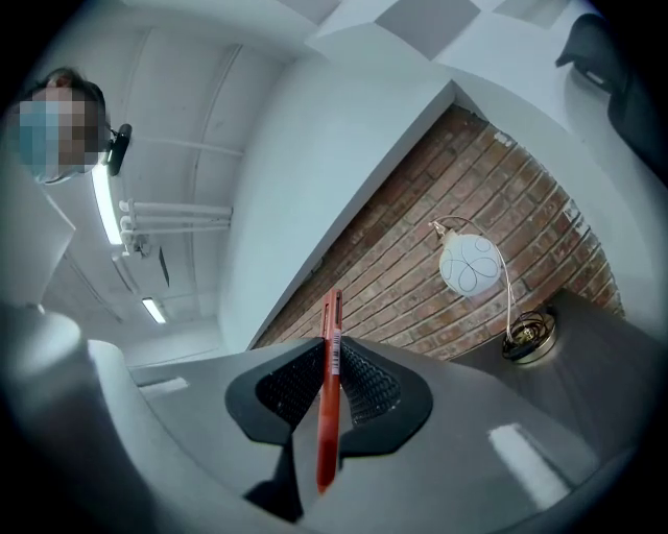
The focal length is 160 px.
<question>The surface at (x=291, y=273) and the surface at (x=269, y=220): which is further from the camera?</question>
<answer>My answer is the surface at (x=269, y=220).</answer>
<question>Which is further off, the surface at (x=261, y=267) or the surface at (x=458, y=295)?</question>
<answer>The surface at (x=261, y=267) is farther.</answer>
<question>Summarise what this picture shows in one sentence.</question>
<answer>A wide-angle view shows a black gripper holding a slim pen-like object over a grey surface, with a lamp, a brick wall section, white walls and a person whose face is pixelated in the background.</answer>
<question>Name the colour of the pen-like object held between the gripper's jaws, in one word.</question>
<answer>Red</answer>
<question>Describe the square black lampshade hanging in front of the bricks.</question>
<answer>The lampshade in front of the bricks is not square and black; it is rounded and white with dark curved lines on it.</answer>
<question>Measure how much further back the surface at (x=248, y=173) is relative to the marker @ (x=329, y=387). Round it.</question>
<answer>The surface at (x=248, y=173) sits 44 inches further back.</answer>
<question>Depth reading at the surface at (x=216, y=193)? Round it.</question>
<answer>Roughly 61 inches.</answer>
